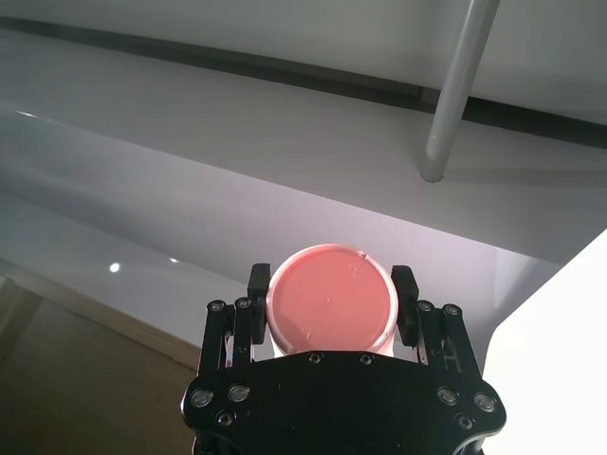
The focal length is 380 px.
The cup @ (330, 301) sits 14.8 cm from the camera.
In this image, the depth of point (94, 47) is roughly 119.9 cm.
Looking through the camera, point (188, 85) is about 103.4 cm away.
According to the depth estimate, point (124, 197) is 110.0 cm from the camera.
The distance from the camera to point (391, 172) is 79.2 cm.
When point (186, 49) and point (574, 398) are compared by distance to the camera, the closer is point (574, 398).
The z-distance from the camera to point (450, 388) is 10.8 cm.
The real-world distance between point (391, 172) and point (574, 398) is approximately 50.3 cm.
